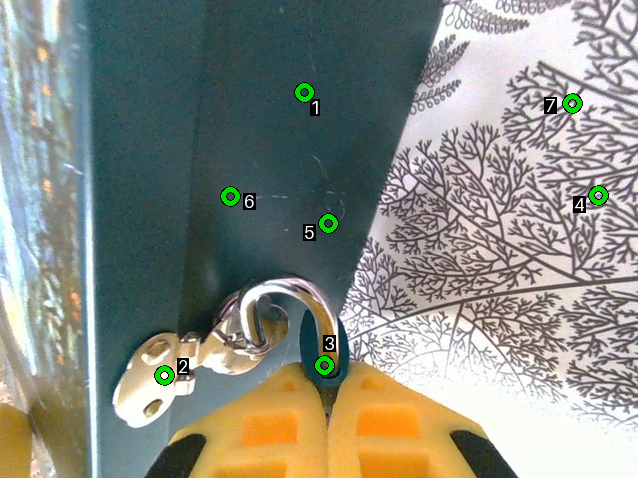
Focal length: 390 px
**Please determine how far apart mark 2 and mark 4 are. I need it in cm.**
8.8

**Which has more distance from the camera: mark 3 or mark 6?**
mark 3

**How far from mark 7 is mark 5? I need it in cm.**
5.4

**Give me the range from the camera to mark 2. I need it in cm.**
7.1

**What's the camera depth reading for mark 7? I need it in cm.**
7.4

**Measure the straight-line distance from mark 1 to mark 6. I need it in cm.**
2.1

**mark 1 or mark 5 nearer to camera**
mark 1

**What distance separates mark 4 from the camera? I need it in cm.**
7.4

